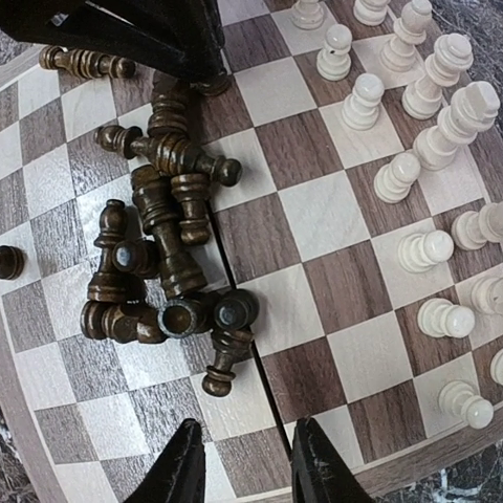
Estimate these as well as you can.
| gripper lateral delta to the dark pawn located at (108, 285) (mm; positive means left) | +55 |
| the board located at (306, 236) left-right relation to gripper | right |
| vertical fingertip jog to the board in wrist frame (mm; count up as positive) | +32 |
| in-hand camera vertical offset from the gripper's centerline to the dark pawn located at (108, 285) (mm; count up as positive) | +18 |
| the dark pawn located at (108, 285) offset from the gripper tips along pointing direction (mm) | 52 |
